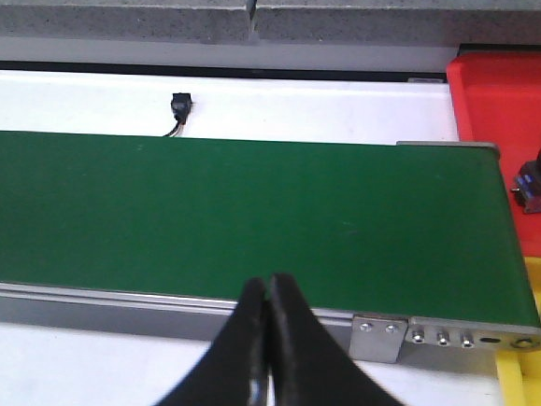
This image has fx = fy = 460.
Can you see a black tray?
no
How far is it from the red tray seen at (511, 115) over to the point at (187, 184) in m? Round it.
0.35 m
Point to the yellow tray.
(528, 384)
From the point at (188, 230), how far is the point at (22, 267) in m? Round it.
0.12 m
